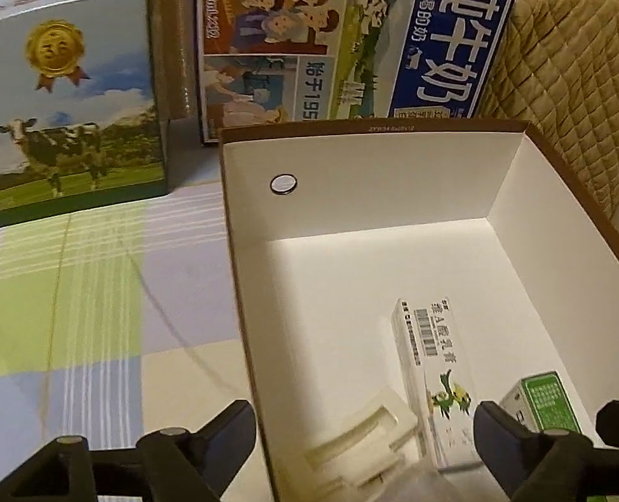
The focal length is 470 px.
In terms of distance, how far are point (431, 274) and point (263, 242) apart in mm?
142

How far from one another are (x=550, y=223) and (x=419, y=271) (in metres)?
0.115

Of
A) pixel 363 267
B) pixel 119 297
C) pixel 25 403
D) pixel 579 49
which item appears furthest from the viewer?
pixel 579 49

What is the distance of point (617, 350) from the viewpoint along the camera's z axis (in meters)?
0.271

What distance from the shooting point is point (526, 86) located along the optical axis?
0.510 metres

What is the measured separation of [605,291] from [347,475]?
0.700 ft

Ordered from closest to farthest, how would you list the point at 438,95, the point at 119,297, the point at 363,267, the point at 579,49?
the point at 119,297 < the point at 363,267 < the point at 438,95 < the point at 579,49

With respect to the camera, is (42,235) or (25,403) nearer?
(25,403)

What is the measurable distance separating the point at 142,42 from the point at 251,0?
0.339 ft

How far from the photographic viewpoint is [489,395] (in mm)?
315

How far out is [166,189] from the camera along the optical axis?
1.388ft

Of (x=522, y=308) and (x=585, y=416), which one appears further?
(x=522, y=308)

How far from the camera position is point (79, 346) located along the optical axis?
323 mm

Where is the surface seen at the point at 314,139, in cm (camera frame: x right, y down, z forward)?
(0.3, -7.7, 32.4)

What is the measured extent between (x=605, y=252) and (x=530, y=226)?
9.1 cm

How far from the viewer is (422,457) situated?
0.897 feet

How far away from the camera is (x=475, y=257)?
0.401 m

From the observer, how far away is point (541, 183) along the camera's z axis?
344mm

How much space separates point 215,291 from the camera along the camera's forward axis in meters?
0.364

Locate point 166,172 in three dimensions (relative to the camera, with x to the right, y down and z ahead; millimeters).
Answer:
(-130, -71, 412)

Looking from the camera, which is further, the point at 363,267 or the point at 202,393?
the point at 363,267

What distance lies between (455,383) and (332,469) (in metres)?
0.101

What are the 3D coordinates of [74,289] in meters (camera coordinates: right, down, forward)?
(-0.194, 0.027, 0.355)
